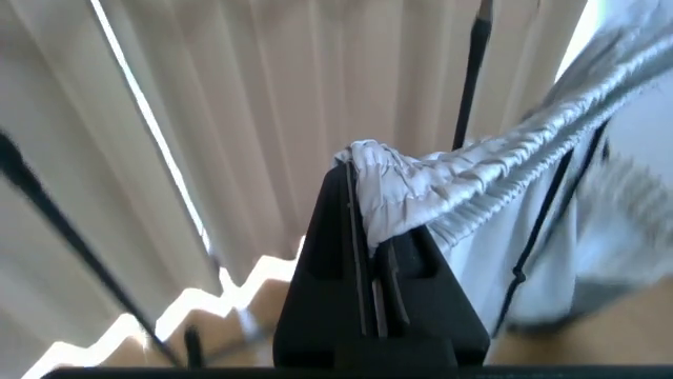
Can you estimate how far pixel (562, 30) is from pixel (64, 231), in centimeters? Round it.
142

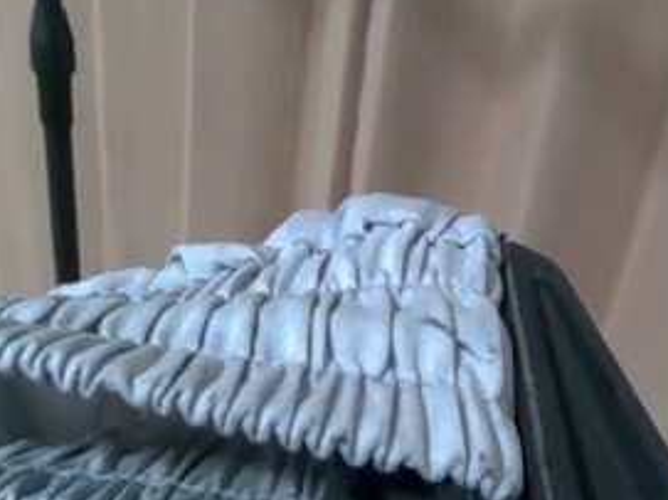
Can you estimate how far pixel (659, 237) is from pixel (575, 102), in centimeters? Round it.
13

